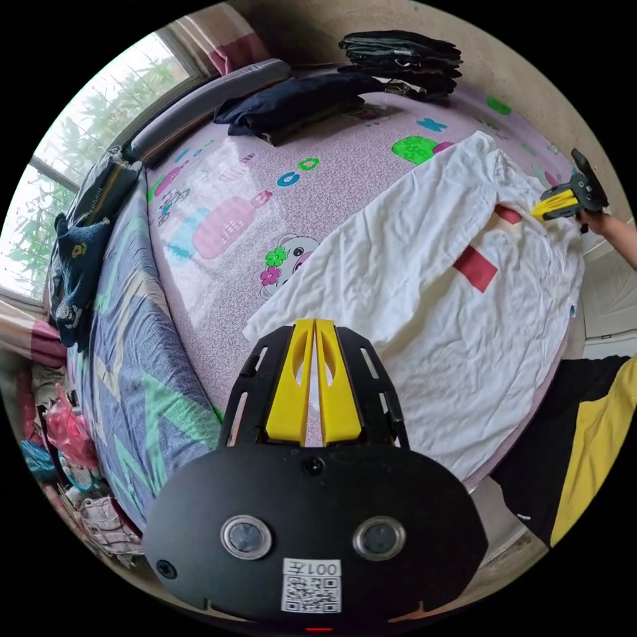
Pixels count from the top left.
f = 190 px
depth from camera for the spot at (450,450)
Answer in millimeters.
177 mm.
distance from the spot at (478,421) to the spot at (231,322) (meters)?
0.383 m.
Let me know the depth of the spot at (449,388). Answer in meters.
0.195 m.
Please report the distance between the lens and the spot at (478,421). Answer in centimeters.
17.6 cm.
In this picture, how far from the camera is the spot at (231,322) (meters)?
0.269 m.
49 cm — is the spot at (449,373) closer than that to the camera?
Yep.
